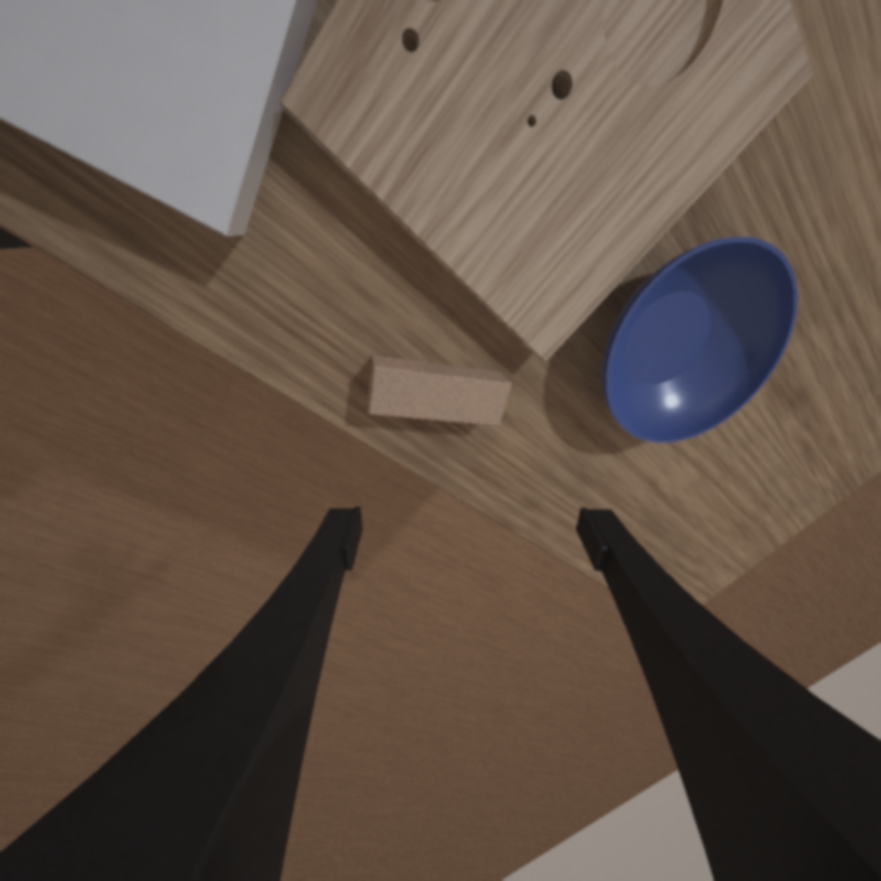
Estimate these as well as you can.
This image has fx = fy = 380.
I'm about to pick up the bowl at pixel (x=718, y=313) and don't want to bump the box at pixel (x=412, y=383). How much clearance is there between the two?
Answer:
5.1 centimeters
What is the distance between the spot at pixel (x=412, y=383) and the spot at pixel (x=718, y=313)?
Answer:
19.2 centimeters
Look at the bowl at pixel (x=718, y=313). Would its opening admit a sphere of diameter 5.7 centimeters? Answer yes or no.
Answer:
Yes
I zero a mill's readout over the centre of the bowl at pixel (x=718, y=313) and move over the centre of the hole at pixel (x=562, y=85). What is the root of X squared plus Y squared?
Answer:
14.7 centimeters
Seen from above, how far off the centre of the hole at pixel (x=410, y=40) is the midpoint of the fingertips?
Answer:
13.5 centimeters
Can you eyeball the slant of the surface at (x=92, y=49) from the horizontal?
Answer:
0°
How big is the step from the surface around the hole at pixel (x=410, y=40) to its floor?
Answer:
0.7 centimeters
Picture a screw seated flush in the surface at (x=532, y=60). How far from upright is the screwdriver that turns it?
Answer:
0°
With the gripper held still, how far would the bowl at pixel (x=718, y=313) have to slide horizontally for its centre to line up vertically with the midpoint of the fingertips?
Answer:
15.9 centimeters
